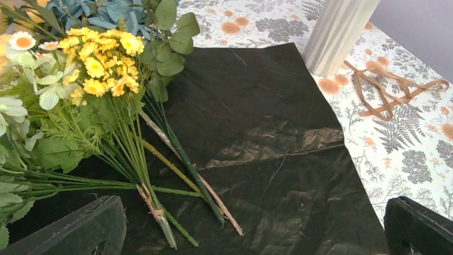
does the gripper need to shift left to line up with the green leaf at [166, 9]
yes
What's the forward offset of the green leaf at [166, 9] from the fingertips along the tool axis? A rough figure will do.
Close to 0.36 meters.
